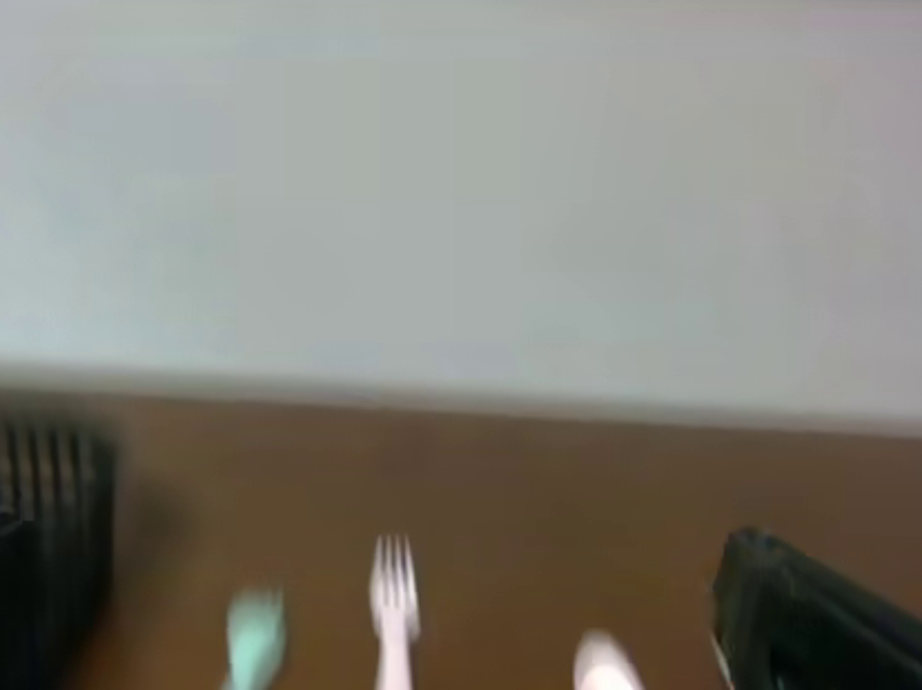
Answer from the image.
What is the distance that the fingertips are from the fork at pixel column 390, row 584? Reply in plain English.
The straight-line distance between the gripper tips and the fork at pixel column 390, row 584 is 35.0 cm.
